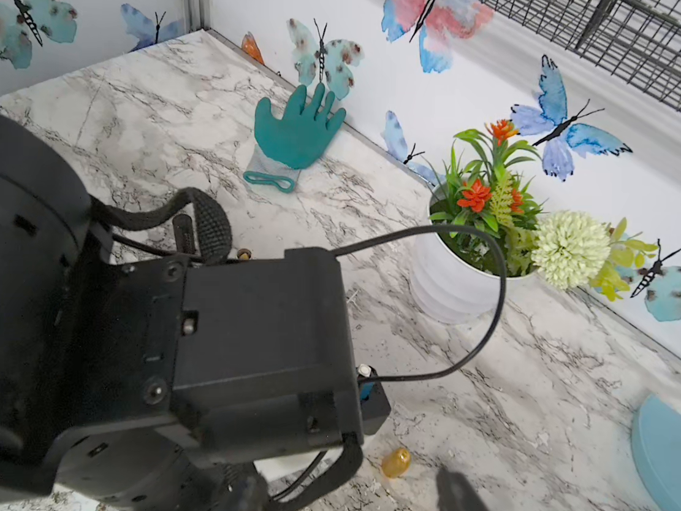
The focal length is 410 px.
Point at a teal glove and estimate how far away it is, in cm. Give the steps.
Position in the image: (294, 139)
Opposite edges: (255, 113), (320, 156)
Apparent span = sqrt((320 - 255)^2 + (156 - 113)^2) = 78 px
Real span: about 11.3 cm
Distance = focal length * real span / apparent span = 410 * 11.3 / 78 = 59.4 cm
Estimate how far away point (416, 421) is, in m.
0.403
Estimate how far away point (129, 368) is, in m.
0.108
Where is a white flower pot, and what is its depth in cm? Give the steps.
Position in the image: (453, 290)
Opposite edges: (412, 260), (485, 312)
Apparent span = sqrt((485 - 412)^2 + (312 - 260)^2) = 90 px
Real span: about 8.8 cm
Distance = focal length * real span / apparent span = 410 * 8.8 / 90 = 40.1 cm
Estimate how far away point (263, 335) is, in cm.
11.4
